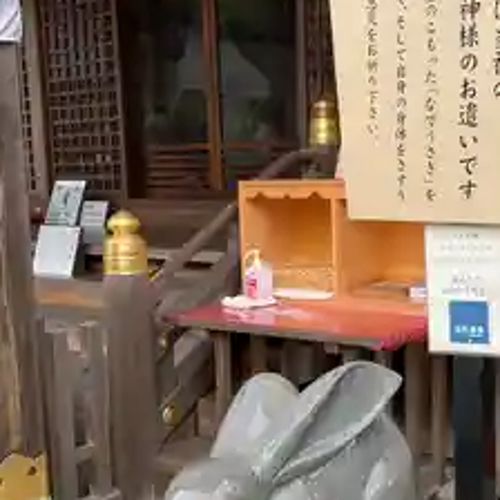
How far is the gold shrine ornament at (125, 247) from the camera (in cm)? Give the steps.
Edge pixels: (125, 210), (125, 276)
Real span ~ 29.0 cm
Span in pixels = 276 - 210 = 66 px
Focal length ~ 890 px
Depth = focal length * real span / span in pixels = 890 * 29.0 / 66 = 391.1 cm
